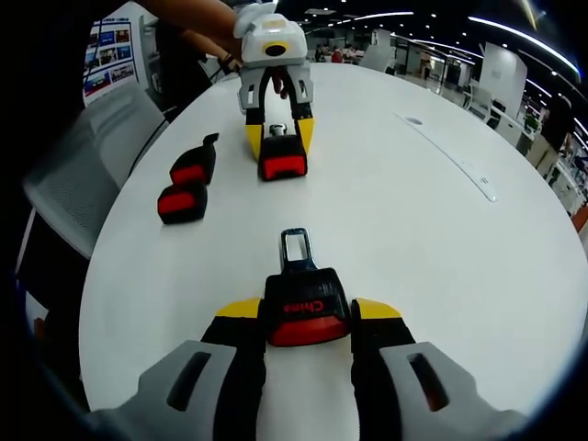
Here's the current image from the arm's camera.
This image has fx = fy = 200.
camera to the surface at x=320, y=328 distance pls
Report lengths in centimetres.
Maybe 9.3 centimetres.

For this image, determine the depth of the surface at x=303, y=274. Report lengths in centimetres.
Somewhere near 12.1 centimetres.

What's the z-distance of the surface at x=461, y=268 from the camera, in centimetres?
Its depth is about 13.2 centimetres.

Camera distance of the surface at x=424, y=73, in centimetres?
402.6 centimetres from the camera.

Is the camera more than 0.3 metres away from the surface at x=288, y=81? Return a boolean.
false

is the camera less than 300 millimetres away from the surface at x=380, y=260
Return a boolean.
true

